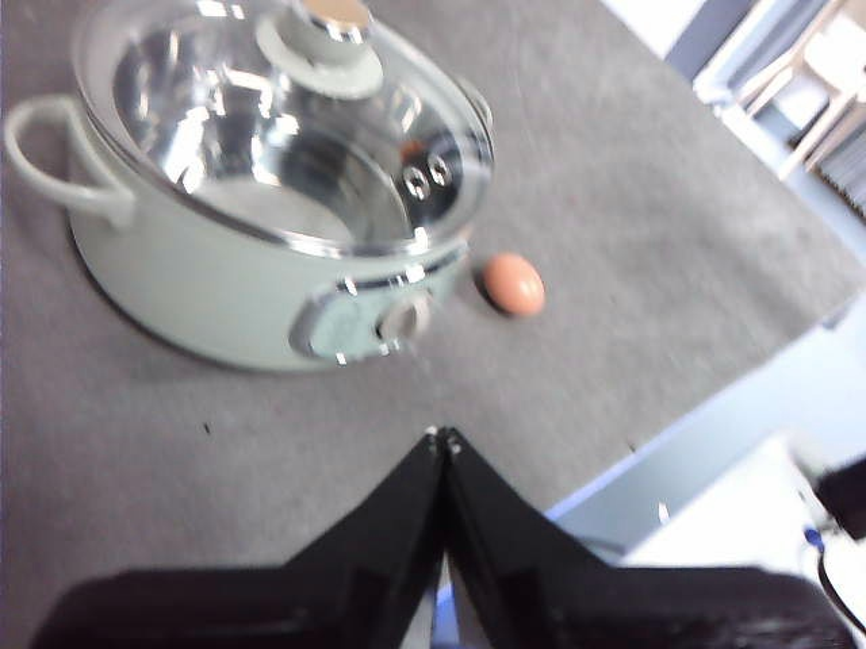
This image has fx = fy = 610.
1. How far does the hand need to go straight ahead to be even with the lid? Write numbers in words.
Three hundred fifty-two millimetres.
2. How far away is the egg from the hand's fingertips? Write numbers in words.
Three hundred ninety-seven millimetres.
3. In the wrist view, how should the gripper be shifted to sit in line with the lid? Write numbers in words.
Left one hundred twenty-six millimetres, then up fifty-four millimetres.
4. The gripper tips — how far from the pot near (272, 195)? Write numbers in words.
Three hundred eighty-nine millimetres.
